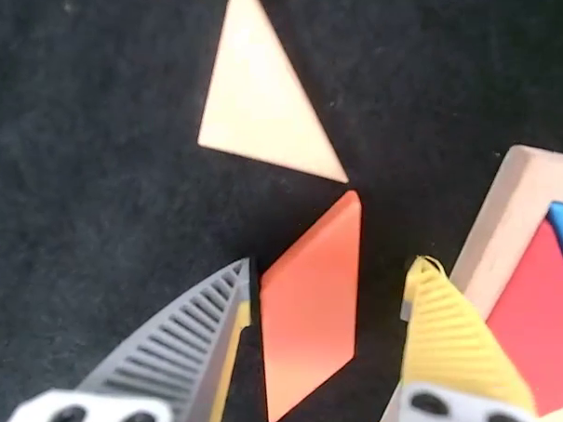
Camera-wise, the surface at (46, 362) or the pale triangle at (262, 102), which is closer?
pale triangle at (262, 102)
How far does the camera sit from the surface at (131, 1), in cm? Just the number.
8.6
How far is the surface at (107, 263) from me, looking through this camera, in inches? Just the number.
4.4
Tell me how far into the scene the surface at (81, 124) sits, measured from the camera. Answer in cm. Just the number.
9.7
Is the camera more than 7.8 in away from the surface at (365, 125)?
no
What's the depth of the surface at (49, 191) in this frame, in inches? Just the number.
4.1
